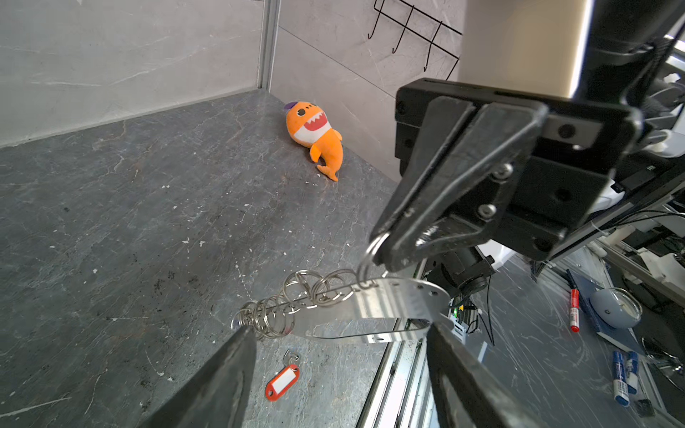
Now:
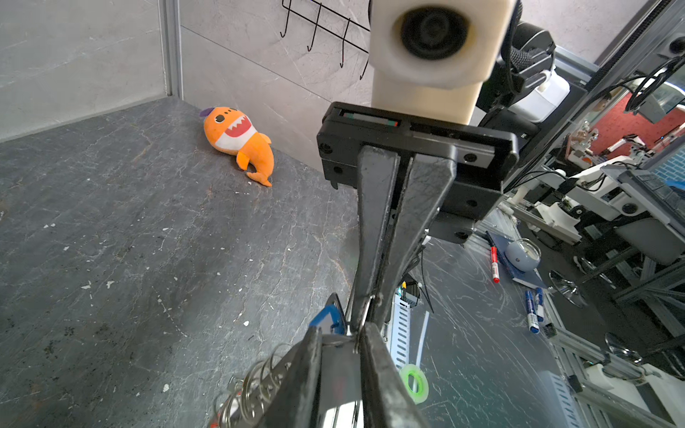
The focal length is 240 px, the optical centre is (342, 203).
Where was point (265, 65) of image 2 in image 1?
[347, 65]
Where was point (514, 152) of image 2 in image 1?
moved
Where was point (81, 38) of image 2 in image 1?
[204, 35]
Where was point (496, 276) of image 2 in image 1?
[574, 324]
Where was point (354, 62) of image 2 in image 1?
[438, 66]
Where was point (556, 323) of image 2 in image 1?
[654, 402]
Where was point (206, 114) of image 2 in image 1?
[290, 107]
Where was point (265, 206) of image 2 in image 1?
[330, 199]
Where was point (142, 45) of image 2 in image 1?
[245, 42]
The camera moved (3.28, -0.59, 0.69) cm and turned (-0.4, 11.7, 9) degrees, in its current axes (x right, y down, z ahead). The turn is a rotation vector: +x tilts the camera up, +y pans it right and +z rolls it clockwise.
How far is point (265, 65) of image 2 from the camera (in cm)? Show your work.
Same point in image 1: (347, 65)
Lens distortion: small, but non-square pixels can throw off triangulation
Depth by eye ≈ 68.7 cm
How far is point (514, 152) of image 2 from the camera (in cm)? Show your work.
Same point in image 1: it moved, so can't triangulate
Depth by eye ≈ 11.2 cm
